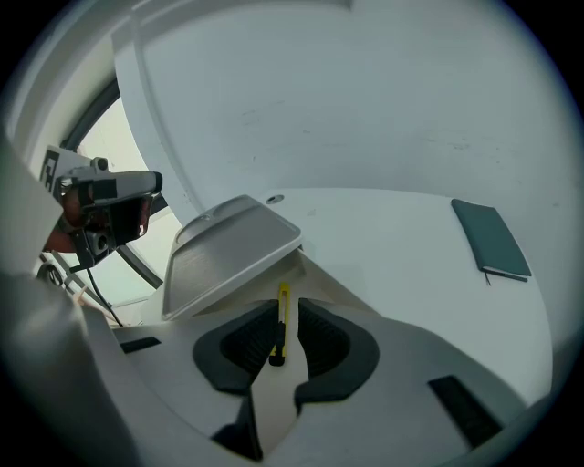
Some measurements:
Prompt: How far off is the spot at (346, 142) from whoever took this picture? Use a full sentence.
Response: The spot at (346, 142) lies at roughly 21.4 inches from the camera.

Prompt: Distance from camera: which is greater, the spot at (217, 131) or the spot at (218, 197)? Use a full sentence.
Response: Between the spot at (218, 197) and the spot at (217, 131), the one that lies farther from the camera is the spot at (218, 197).

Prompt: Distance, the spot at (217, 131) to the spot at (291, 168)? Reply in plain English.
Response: Straight-line distance, the spot at (217, 131) to the spot at (291, 168): 12.9 inches.

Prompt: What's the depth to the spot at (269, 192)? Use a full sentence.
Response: The scene depth at the spot at (269, 192) is 21.5 inches.

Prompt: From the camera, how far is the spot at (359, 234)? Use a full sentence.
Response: The range from the camera to the spot at (359, 234) is 9.9 inches.

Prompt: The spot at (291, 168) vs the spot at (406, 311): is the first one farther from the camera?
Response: yep

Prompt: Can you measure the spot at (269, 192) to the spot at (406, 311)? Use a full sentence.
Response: The spot at (406, 311) lies at a distance from the spot at (269, 192) of about 21.4 inches.

